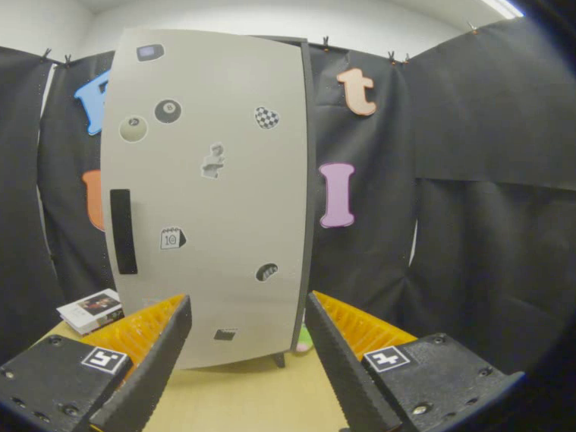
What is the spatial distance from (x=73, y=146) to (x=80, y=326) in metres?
0.845

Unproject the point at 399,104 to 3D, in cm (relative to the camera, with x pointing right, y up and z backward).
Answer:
(55.6, 58.4, -98.3)

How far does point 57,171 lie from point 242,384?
1.155 m

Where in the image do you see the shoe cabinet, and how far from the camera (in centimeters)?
(208, 199), 34.1 centimeters

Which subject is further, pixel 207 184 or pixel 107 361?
pixel 207 184

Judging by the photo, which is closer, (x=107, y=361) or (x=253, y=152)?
(x=107, y=361)

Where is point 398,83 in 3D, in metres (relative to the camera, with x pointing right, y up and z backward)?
(0.578, 0.720, -0.966)

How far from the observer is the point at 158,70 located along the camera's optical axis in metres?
0.265

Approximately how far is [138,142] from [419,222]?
1156 mm

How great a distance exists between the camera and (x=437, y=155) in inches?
35.92

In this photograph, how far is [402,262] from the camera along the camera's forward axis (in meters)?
1.119

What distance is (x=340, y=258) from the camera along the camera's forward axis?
41.83 inches

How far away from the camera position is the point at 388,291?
114.4 centimetres

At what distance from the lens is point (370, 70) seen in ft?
3.074

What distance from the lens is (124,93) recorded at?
25.0cm

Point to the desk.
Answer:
(242,405)

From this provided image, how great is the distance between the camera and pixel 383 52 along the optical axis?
3.052ft

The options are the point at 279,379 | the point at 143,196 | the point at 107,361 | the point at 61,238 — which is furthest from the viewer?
the point at 61,238

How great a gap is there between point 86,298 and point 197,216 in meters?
0.699
